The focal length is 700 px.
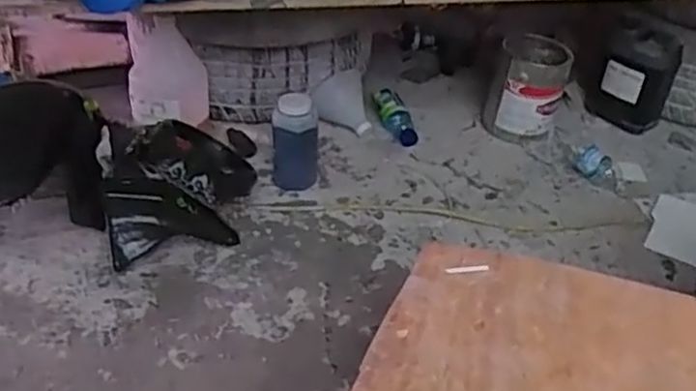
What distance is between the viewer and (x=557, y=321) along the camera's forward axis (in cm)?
85.0

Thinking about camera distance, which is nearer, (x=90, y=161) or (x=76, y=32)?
(x=90, y=161)

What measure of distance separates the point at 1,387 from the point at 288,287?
466mm

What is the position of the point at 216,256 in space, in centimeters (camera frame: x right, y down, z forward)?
(-24.1, 11.2, 126.8)

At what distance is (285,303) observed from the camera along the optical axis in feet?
3.899

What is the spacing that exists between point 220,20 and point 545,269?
747 mm

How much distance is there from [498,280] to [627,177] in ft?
2.622

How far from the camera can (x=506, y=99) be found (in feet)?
5.355

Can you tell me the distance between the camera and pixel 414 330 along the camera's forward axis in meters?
0.824

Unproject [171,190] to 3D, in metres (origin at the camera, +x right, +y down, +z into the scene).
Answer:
(-0.314, -0.009, 1.238)

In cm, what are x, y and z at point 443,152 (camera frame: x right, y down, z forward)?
(21.9, -9.9, 160.1)

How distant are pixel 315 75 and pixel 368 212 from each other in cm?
39.9

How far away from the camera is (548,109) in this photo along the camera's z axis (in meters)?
1.657

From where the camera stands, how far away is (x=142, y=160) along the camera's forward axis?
48.72 inches

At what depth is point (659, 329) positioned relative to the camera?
838 mm

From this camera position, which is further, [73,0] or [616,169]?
[616,169]

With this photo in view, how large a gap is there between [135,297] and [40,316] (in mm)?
148

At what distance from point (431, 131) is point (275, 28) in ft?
1.600

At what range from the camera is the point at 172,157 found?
4.263 ft

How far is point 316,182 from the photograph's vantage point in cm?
144.3

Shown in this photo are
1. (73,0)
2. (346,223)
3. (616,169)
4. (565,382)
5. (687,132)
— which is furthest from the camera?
(687,132)

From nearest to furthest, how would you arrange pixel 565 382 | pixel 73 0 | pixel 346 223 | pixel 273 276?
pixel 565 382 → pixel 73 0 → pixel 273 276 → pixel 346 223

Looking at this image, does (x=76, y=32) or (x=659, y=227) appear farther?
(x=76, y=32)
